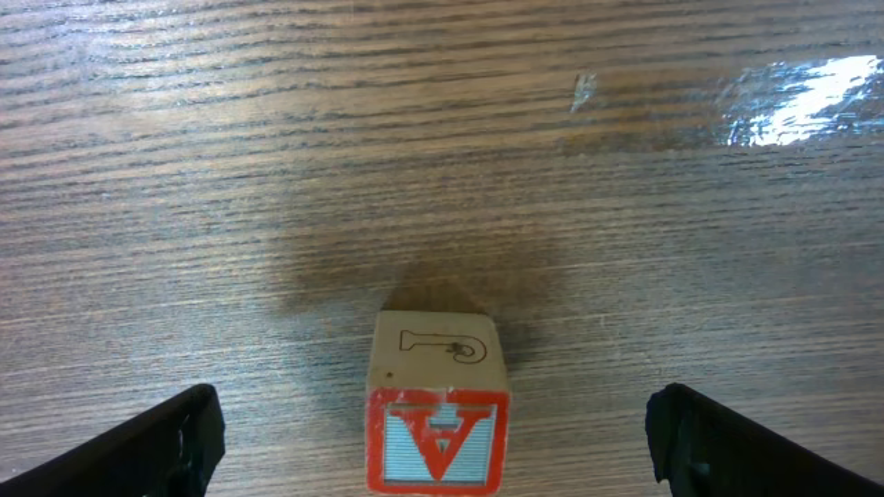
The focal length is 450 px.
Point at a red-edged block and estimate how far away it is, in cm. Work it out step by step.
Location: (409, 405)
Opposite edges: (366, 440), (505, 443)
Size in pixels = sqrt((505 - 366)^2 + (443 - 440)^2) = 139 px
Real size: about 2.9 cm
Distance = focal length * real size / size in pixels = 450 * 2.9 / 139 = 9.4 cm
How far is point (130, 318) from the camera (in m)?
0.113
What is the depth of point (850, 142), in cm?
10.3
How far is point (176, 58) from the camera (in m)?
0.092
